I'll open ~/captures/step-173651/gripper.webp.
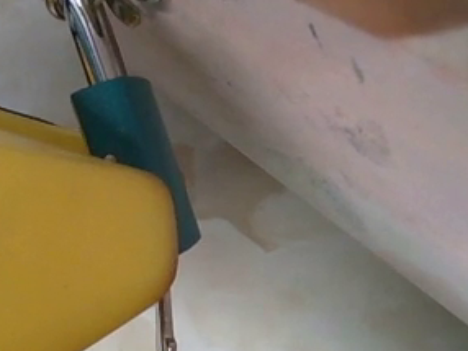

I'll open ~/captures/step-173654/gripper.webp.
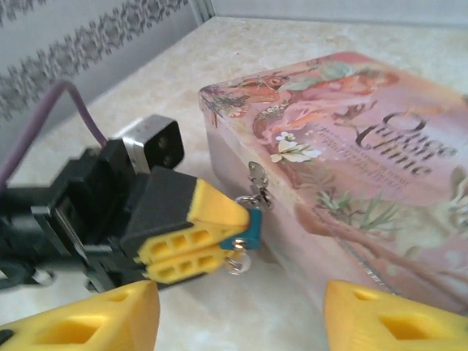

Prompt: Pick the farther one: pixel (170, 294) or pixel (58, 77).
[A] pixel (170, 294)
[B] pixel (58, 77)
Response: B

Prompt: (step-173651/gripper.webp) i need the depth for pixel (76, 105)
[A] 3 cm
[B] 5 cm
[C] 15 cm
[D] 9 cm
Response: D

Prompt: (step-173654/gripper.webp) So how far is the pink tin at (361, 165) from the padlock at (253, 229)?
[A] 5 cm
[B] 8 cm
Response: B

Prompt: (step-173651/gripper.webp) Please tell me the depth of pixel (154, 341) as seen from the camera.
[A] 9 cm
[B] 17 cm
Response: B

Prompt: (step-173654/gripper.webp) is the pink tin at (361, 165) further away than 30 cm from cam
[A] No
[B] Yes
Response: A

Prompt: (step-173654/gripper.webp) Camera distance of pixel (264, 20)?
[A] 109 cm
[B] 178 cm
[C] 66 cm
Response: C

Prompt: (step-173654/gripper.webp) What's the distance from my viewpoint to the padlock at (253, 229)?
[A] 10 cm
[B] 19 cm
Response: B

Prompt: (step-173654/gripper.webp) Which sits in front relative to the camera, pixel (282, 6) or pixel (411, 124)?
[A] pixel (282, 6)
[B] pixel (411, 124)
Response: B

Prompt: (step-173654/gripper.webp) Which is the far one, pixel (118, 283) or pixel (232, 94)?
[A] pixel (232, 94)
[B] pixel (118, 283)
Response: A

